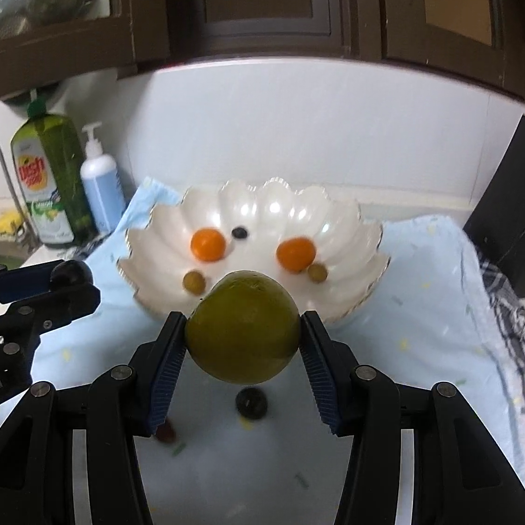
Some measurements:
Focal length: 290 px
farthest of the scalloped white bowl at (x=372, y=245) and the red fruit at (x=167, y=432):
scalloped white bowl
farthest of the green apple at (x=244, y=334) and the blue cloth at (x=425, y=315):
blue cloth
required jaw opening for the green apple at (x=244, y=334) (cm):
4.1
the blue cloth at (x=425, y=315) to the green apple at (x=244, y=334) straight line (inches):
10.4
